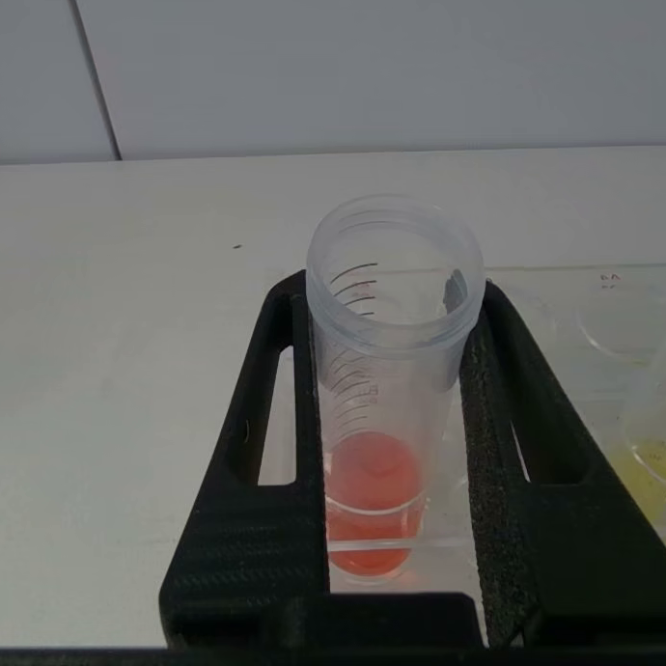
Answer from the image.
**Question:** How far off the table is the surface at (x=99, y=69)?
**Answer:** Around 54 mm

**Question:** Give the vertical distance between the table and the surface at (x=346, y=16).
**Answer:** Around 77 mm

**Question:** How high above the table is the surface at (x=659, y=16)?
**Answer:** Around 73 mm

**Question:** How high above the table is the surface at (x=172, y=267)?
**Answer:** Around 0 mm

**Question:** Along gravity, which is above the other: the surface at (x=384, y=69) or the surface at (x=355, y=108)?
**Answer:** The surface at (x=384, y=69)

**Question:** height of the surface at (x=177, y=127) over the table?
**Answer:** Around 20 mm

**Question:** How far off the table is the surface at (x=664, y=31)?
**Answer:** Around 66 mm

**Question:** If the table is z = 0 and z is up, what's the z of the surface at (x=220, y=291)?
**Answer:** Around 0 mm

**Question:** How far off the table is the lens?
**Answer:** Around 203 mm

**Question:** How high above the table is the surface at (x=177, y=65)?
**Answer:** Around 55 mm

